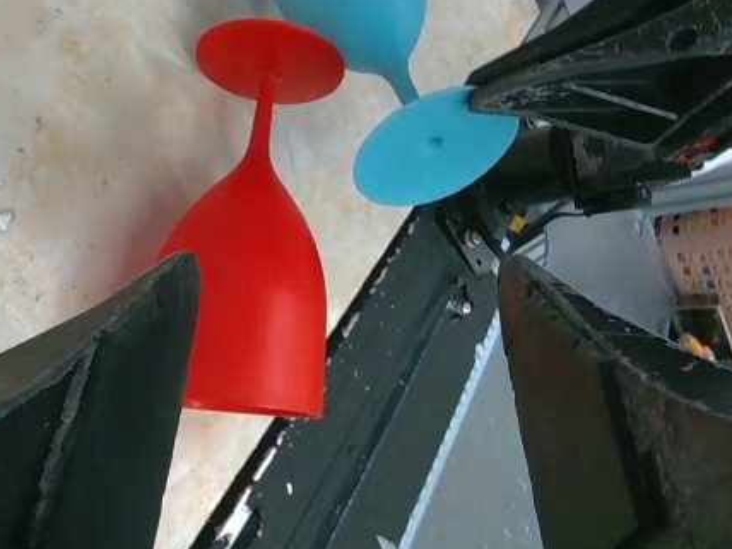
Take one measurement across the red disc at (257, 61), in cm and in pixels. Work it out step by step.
Real size ≈ 7.3 cm
Edge pixels: (197, 61), (342, 61)
Size in pixels = 342 − 197 = 145 px
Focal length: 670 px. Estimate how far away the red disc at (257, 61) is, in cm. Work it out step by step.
Depth = focal length × real size ÷ size in pixels = 670 × 7.3 ÷ 145 = 33.7 cm
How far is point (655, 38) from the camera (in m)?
0.22
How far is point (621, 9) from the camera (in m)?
0.23
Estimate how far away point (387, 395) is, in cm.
41.4
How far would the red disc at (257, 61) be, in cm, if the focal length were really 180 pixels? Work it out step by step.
Depth = focal length × real size ÷ size in pixels = 180 × 7.3 ÷ 145 = 9.1 cm
